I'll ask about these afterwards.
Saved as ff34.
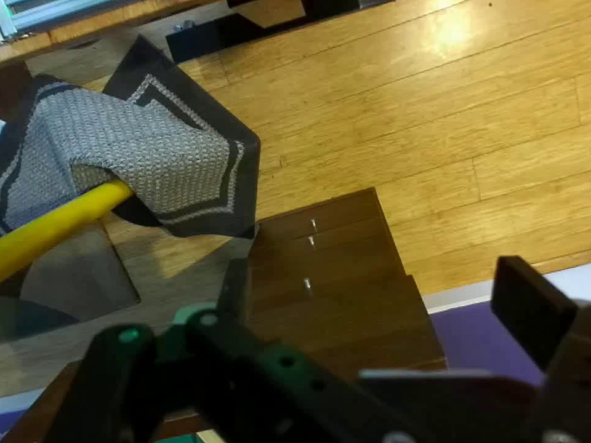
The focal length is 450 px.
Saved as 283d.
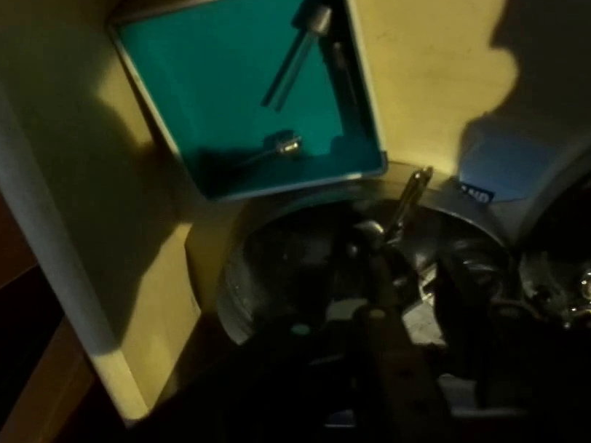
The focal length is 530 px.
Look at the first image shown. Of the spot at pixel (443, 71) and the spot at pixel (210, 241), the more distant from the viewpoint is the spot at pixel (210, 241).
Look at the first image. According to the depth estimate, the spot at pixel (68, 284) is 1.53 m from the camera.
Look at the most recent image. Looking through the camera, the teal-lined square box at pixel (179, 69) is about 0.17 m away.
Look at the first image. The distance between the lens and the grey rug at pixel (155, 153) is 1.18 m.
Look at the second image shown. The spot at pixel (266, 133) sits 0.19 m from the camera.
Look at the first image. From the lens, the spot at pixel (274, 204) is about 1.35 m away.
